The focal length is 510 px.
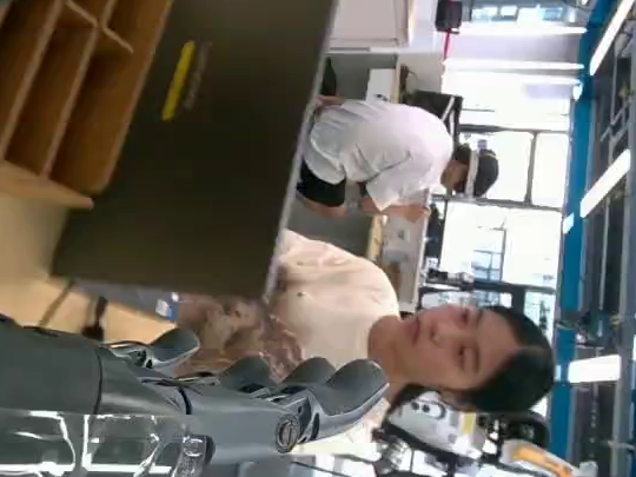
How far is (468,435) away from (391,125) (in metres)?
1.195

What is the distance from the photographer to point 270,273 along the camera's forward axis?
1.045 feet

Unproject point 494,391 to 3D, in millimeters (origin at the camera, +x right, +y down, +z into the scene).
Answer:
(263, 232, 803)

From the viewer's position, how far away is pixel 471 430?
1898mm

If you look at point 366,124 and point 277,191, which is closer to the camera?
point 277,191

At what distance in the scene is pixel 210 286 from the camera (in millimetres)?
336

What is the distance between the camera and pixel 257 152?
1.157 ft

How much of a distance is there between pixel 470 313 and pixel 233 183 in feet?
1.905

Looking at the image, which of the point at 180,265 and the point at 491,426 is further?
the point at 491,426

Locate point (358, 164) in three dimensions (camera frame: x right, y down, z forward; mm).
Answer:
(159, -305, 2128)

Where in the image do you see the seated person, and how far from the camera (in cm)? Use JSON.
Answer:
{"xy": [372, 319], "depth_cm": 93.0}

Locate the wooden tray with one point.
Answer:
(38, 72)

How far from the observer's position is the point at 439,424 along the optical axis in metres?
1.905

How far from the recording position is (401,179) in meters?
2.120

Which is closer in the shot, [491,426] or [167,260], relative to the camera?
[167,260]

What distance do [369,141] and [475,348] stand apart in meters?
1.400

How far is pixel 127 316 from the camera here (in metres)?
0.572

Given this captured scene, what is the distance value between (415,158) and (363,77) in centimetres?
98.1

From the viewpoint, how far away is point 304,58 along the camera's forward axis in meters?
0.363
